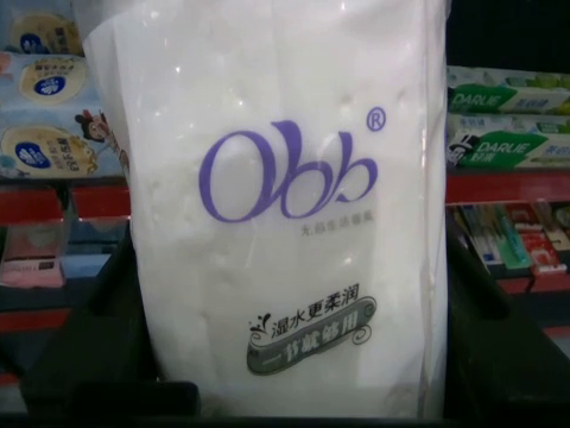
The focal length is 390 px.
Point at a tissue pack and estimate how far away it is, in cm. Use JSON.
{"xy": [8, 105], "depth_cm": 30.5}
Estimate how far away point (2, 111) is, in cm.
30.3
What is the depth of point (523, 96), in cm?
44.9
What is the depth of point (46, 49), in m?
0.418
